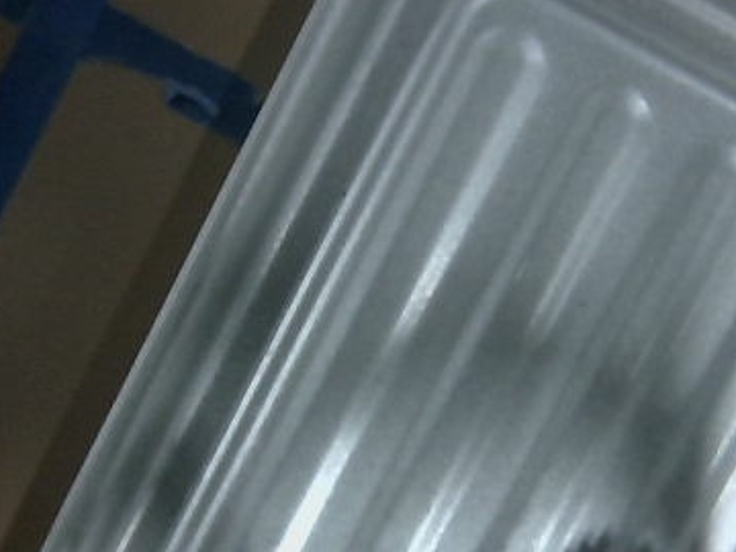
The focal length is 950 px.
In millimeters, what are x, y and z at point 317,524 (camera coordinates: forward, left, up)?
(159, 8, -42)

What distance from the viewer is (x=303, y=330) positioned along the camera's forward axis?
0.517 feet

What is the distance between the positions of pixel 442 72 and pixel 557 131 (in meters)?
0.021

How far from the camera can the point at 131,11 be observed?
15.8 cm

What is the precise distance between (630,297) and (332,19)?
0.065 m

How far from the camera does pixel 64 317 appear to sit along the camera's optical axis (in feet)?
0.526

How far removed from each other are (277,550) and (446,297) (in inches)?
2.02

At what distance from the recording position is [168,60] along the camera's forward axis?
0.158 metres

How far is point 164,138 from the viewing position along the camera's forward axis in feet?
0.520

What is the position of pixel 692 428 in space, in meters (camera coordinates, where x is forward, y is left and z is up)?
(0.156, -0.055, -0.026)

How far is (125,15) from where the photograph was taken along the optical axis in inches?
6.21

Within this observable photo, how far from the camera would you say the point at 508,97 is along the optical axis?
154mm

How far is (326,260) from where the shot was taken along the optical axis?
0.515ft

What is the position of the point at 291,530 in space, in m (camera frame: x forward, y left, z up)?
(0.159, 0.013, -0.043)

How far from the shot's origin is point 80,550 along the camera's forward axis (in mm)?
160

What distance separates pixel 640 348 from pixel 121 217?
0.289 ft

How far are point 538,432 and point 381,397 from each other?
2.7 cm

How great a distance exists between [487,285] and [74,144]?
71 mm
